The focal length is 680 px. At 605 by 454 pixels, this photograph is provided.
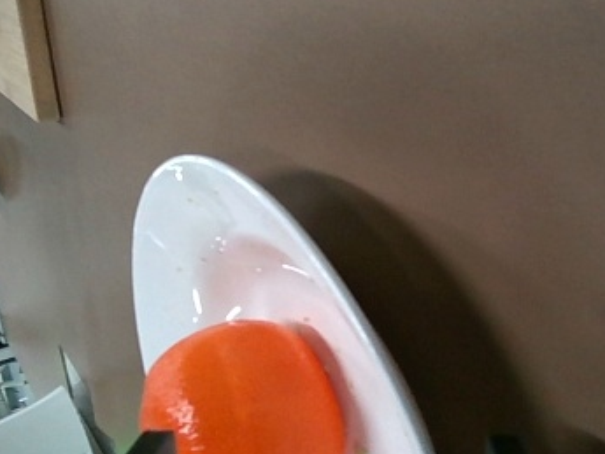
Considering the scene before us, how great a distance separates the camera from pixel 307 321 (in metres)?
0.236

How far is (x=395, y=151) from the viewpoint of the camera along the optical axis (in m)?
0.182

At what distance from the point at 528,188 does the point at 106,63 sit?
30.0 cm

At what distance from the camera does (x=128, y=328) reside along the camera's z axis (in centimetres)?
48.6

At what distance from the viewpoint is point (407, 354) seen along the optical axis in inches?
7.86

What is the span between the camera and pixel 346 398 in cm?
22.4

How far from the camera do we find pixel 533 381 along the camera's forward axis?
15.7 centimetres

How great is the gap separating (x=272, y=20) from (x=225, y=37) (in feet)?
0.121

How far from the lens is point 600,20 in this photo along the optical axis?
120mm

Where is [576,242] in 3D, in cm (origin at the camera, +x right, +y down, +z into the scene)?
(5.7, 0.3, 13.6)

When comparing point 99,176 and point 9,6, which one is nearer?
point 99,176

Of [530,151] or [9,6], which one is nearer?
[530,151]

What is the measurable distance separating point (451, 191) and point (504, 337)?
0.125 ft

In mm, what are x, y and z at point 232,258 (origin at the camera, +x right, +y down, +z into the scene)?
(-26, 12, 262)

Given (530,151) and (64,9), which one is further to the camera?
(64,9)

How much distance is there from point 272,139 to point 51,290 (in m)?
0.551

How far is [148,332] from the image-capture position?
32.5 cm
